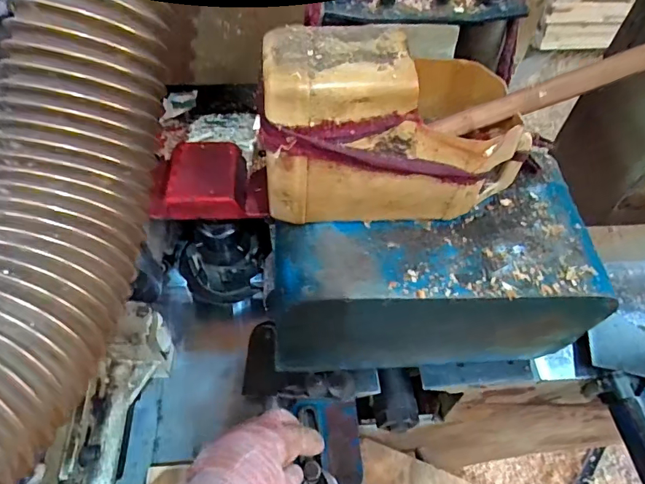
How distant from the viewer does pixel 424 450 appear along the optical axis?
0.820m

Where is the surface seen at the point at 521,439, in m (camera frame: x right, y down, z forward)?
(0.342, 0.339, 0.816)

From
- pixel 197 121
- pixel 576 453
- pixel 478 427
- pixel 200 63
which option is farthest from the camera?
pixel 576 453

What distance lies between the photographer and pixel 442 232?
43.9 cm

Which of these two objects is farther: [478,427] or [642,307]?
[478,427]

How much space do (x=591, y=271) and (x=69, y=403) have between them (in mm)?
427

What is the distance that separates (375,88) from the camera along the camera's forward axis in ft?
1.077

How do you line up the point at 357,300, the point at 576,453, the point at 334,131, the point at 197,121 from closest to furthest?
the point at 334,131 → the point at 357,300 → the point at 197,121 → the point at 576,453

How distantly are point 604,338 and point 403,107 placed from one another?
42.0 centimetres

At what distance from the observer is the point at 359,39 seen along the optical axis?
1.139 feet

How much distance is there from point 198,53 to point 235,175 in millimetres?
135

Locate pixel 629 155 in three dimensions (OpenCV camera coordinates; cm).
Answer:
(48.5, -13.7, 75.2)

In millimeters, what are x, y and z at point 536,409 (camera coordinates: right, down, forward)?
(305, 238, 677)

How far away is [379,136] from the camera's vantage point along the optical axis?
356 millimetres

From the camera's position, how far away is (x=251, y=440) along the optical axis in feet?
1.367

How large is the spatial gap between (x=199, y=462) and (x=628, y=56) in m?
0.494

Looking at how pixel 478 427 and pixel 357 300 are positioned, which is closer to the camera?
pixel 357 300

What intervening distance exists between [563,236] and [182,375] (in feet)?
1.432

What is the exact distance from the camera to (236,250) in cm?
60.2

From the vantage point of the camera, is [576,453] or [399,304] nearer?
[399,304]

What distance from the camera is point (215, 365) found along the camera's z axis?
0.571 m

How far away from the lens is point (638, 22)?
28.60 inches

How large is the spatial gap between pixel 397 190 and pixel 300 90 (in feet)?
0.388
